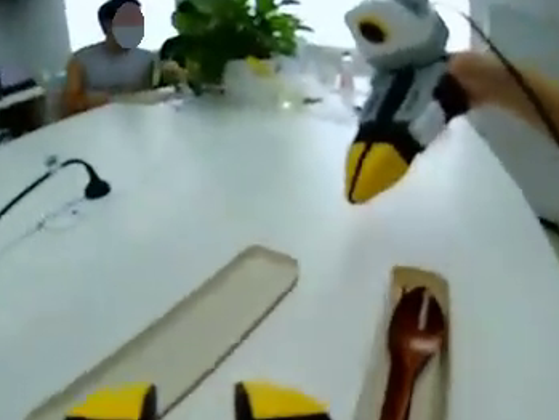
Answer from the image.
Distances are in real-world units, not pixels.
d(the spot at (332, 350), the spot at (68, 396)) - 17 centimetres
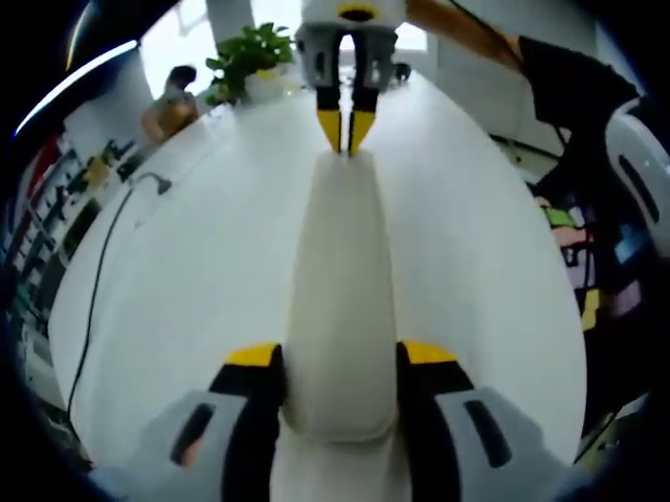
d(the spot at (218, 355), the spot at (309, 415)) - 9 centimetres
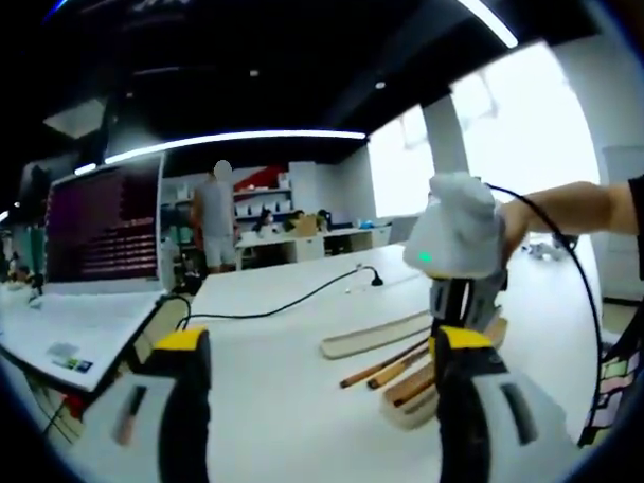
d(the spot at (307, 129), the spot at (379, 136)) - 143 centimetres
